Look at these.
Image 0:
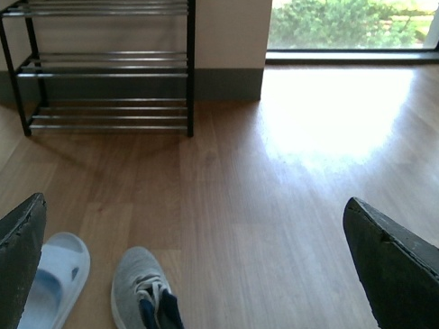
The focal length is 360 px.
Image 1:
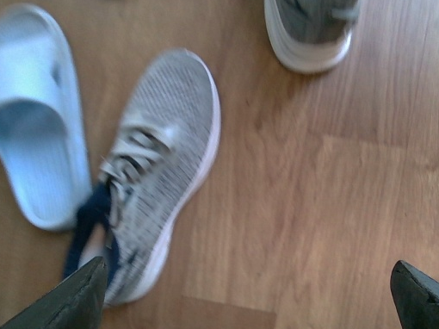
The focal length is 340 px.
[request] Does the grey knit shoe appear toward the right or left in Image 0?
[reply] left
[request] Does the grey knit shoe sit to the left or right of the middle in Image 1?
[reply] right
